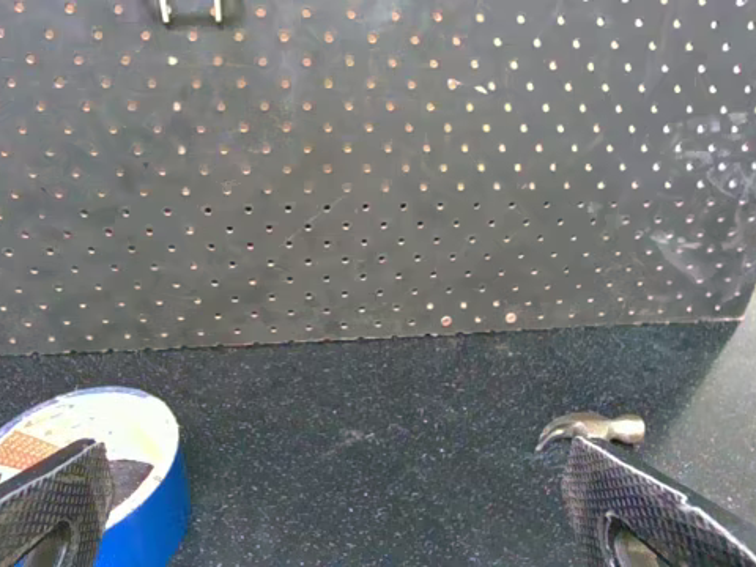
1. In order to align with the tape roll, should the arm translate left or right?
left
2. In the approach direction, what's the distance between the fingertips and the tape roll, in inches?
5.1 inches
